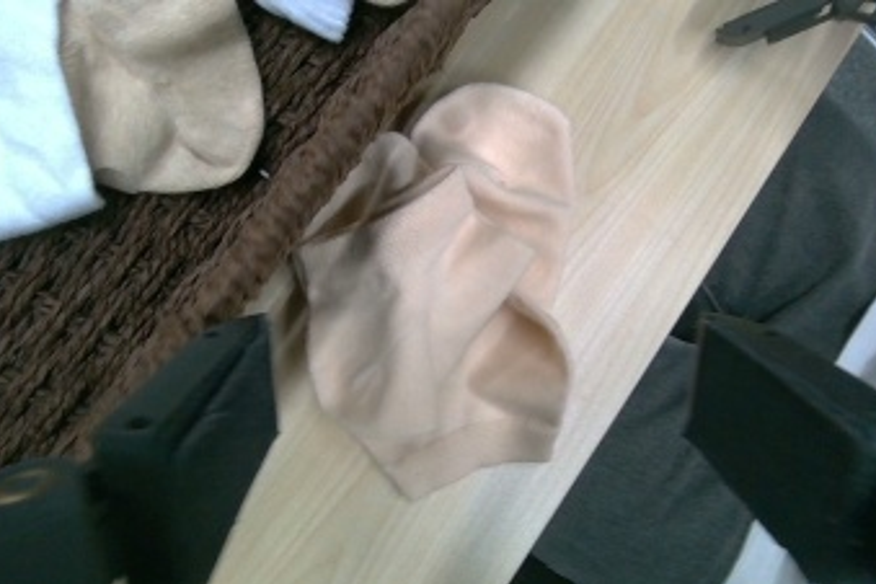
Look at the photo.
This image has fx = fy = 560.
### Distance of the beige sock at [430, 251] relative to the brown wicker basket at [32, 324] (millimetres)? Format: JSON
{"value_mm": 135}

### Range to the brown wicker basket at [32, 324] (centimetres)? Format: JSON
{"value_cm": 18.5}

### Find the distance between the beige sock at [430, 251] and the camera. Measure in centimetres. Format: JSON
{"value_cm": 18.9}

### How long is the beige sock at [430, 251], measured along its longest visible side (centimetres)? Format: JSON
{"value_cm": 15.2}

